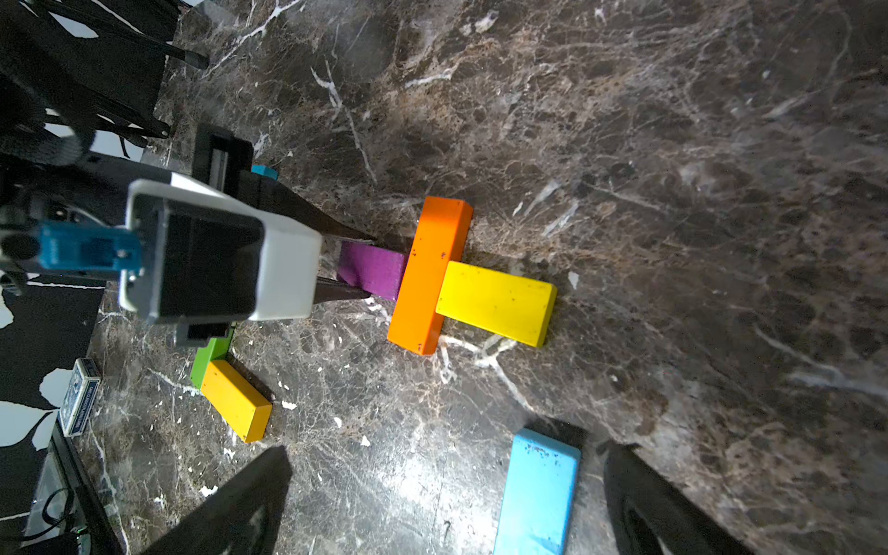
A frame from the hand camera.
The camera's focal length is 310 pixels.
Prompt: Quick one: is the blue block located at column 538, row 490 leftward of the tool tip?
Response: no

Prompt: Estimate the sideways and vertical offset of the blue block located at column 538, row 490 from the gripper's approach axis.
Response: right: 43 millimeters, then down: 52 millimeters

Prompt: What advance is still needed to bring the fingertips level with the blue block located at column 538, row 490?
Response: approx. 24 millimeters

